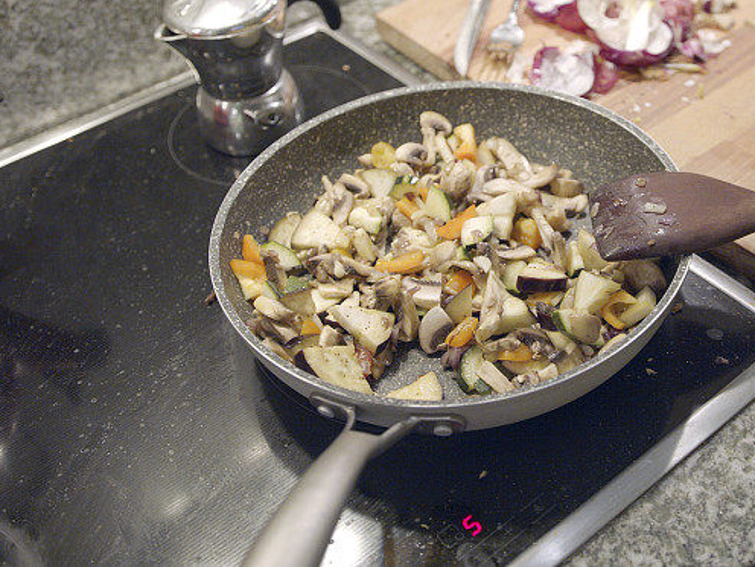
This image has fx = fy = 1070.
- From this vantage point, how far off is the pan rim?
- 56.5cm
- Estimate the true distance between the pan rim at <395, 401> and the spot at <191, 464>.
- 14.5cm
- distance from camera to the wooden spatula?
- 67.0cm
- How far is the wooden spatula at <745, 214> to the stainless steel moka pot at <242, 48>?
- 36.0cm
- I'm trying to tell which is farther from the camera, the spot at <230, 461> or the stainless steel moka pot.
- the stainless steel moka pot
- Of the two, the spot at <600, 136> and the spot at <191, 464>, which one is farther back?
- the spot at <600, 136>
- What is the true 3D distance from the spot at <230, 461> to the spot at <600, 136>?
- 33.3cm
